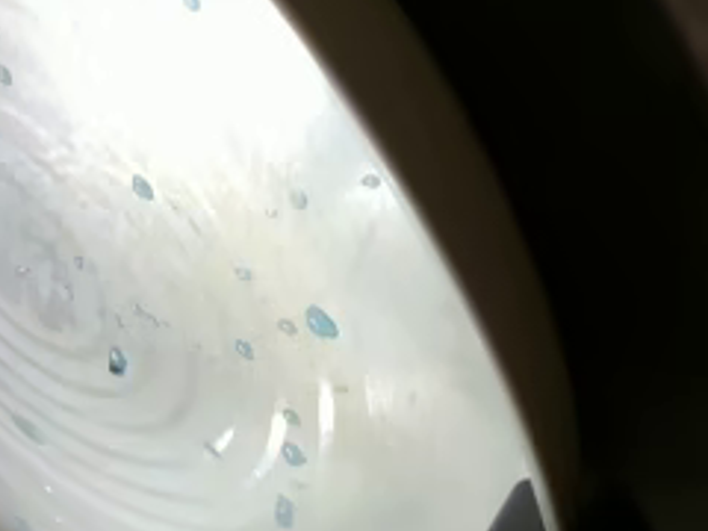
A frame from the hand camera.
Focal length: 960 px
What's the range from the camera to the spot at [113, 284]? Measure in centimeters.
13.9
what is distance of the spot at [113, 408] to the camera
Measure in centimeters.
15.9
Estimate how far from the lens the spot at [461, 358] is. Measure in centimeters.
9.6
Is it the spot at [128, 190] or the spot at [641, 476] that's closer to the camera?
spot at [641, 476]
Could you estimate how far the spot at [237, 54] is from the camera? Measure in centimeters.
9.5
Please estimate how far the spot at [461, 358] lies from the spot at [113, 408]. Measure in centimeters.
7.9
